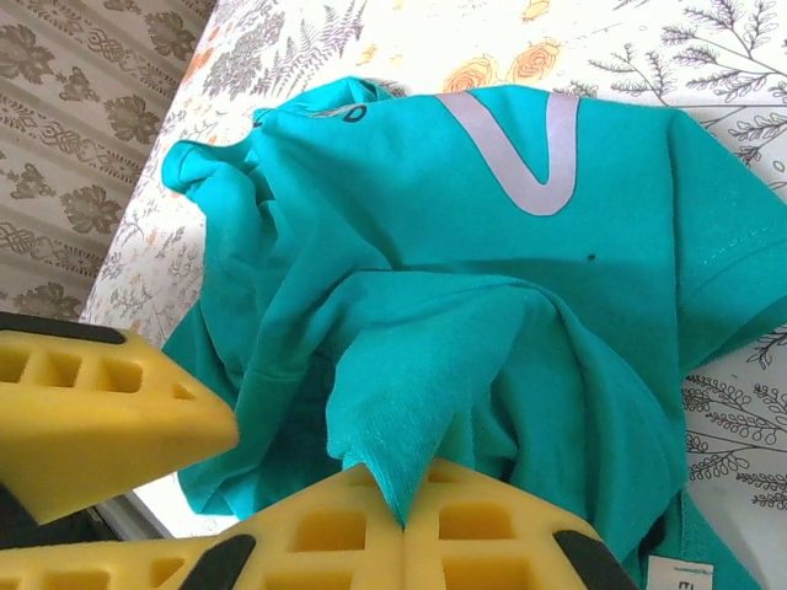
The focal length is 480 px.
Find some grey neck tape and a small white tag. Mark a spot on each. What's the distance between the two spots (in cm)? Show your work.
Grey neck tape: at (562, 148), depth ≈ 17.4 cm
Small white tag: at (683, 573), depth ≈ 13.1 cm
Difference in the image plane ≈ 13.2 cm
Depth difference = 17.4 − 13.1 = 4.3 cm
Distance = √(difference in the image plane² + depth difference²) = √(13.2² + 4.3²) = 13.9 cm
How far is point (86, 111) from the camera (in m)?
0.63
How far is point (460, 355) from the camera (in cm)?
10.4
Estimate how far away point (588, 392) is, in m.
0.13
